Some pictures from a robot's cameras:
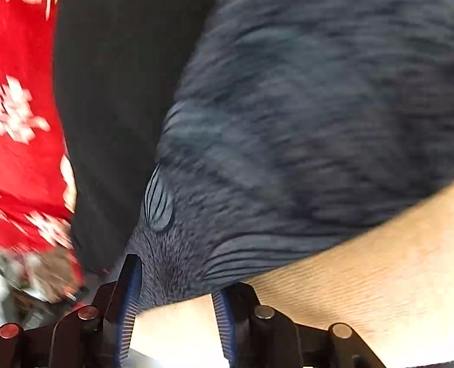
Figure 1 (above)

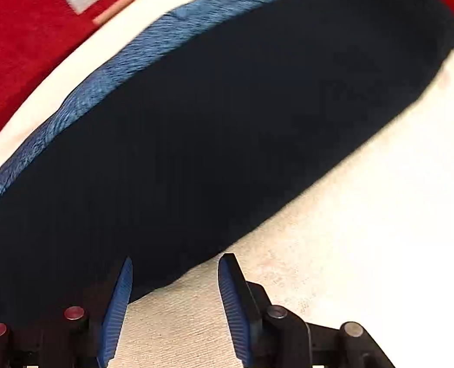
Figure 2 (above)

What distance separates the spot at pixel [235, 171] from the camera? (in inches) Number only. 6.0
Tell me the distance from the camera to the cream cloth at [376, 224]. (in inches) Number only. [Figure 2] 5.4
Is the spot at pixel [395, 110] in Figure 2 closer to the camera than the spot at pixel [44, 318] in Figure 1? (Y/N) Y
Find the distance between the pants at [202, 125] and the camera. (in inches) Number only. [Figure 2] 6.3
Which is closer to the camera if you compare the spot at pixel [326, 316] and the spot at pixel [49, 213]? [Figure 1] spot at pixel [326, 316]
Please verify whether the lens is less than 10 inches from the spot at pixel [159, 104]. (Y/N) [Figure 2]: Y
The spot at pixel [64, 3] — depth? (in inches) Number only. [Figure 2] 5.4
